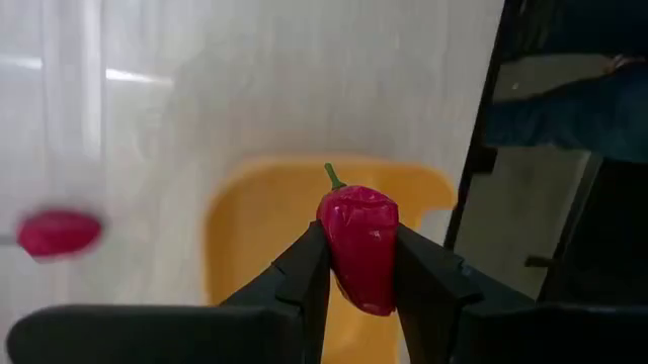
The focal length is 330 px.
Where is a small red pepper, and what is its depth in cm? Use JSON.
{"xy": [356, 210], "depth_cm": 9.4}
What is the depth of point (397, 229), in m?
0.097
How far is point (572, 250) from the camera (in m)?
1.650
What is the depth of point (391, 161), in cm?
26.6
